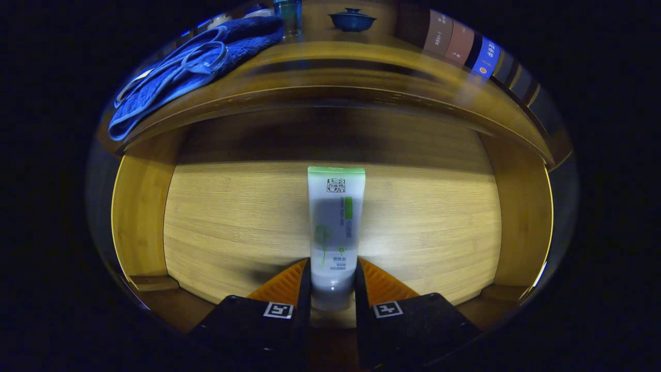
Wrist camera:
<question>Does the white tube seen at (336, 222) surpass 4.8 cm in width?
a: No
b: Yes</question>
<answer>a</answer>
